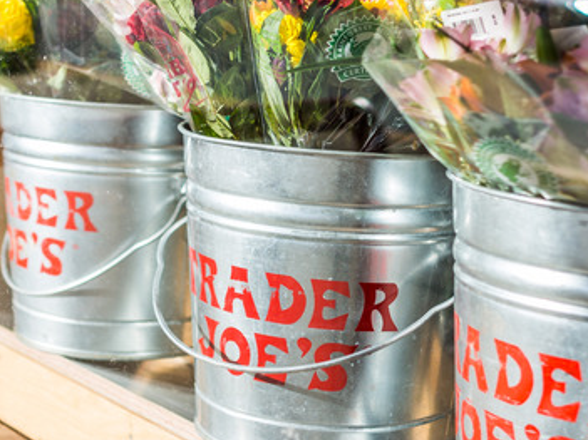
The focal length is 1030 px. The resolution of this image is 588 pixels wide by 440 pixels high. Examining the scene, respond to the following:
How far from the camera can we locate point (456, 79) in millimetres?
710

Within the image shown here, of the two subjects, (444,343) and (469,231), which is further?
(444,343)

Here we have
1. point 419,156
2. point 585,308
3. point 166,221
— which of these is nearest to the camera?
point 585,308

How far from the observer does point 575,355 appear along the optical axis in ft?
2.24

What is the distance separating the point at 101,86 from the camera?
1.28 m

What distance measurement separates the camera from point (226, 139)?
97 cm

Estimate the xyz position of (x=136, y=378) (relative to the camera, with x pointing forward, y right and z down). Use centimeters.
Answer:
(134, -20, 20)

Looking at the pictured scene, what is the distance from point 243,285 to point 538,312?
34cm

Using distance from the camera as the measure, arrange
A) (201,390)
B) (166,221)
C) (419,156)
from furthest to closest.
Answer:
1. (166,221)
2. (201,390)
3. (419,156)

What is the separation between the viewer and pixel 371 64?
77 cm

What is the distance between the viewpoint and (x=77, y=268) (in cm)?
130

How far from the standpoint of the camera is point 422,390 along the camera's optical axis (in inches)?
38.2

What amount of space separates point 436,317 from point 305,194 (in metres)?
0.17

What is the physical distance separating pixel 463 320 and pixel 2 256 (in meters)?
0.84

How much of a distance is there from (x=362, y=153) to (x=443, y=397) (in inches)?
10.2

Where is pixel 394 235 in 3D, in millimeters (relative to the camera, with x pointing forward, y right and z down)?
(914, 89, 13)

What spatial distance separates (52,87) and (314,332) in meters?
0.56

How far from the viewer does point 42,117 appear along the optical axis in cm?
127

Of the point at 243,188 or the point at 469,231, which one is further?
the point at 243,188

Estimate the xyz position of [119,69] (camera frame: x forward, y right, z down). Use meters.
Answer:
(1.28, -0.21, -0.19)

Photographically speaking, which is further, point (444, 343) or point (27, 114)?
point (27, 114)

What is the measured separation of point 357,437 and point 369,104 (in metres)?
0.31

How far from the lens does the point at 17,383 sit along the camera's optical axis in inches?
59.6
